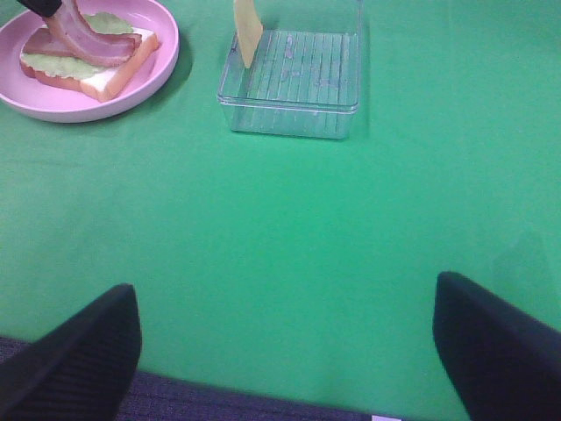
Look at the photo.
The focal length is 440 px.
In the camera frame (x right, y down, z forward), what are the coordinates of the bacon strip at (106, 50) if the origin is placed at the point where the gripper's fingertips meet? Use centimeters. (-18.7, -18.6, 35.5)
